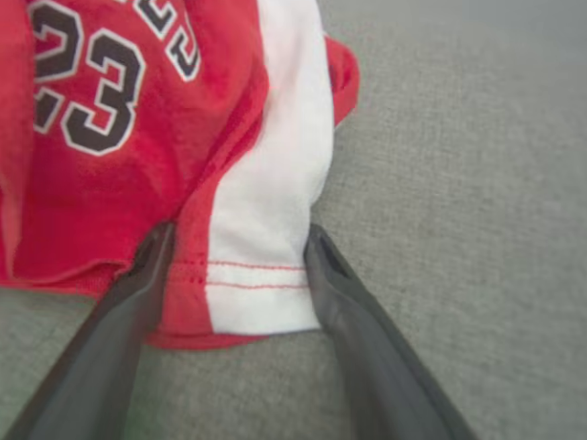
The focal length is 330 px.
The surface at (484, 180) vs the surface at (520, 416), which is nearer the lens? -> The closer one is the surface at (520, 416).
What's the camera's distance to the surface at (399, 265)? -> I'd estimate 10.7 cm.
Is the surface at (569, 192) more in the foreground than the surface at (302, 247)? Reply YES or NO. -> NO
Estimate depth: the surface at (307, 406). -> Depth: 8.3 cm.
